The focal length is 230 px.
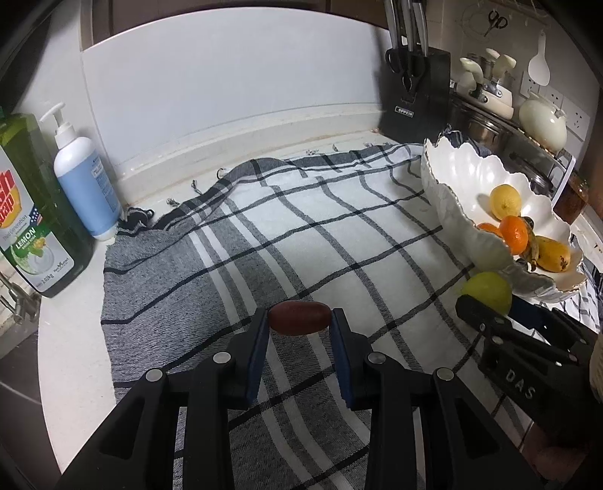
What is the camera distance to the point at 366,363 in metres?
0.070

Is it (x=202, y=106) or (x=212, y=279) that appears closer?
(x=212, y=279)

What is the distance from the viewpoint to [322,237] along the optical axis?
223mm

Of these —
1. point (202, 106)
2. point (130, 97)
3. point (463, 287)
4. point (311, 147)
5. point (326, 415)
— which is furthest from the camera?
point (311, 147)

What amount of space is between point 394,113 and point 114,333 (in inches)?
21.72

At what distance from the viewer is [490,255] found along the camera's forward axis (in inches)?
5.66

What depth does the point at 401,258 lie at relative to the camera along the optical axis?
20.8cm

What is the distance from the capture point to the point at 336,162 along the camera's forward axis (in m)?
0.318

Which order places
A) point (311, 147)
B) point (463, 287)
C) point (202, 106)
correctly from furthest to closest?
1. point (311, 147)
2. point (202, 106)
3. point (463, 287)

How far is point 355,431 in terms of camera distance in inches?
4.50

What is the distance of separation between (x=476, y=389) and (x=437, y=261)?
132 mm

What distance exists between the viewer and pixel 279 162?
0.298 metres

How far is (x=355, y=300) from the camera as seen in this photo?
0.589 feet

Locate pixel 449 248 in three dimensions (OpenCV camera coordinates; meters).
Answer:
(0.166, -0.008, 0.217)

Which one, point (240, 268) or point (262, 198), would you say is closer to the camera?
point (240, 268)

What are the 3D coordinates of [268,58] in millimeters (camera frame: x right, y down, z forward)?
(-44, -290, 247)

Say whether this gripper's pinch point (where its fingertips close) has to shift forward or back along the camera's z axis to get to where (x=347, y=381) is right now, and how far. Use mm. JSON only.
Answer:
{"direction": "back", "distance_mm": 63}

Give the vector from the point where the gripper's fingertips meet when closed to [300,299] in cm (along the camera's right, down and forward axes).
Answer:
(0.1, -0.1, 5.0)

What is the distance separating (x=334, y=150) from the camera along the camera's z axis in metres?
0.351

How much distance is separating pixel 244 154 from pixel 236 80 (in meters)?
0.121

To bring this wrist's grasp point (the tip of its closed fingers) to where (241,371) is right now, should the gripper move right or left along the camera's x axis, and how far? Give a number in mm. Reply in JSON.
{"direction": "left", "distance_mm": 19}

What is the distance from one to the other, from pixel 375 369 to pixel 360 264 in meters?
0.143

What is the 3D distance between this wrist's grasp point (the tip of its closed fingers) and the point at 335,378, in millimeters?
55

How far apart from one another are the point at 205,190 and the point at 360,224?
19.9 centimetres

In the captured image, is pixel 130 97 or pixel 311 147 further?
pixel 311 147

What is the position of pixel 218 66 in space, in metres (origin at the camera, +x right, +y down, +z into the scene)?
(-0.108, -0.257, 0.221)

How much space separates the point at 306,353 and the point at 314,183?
0.667 ft
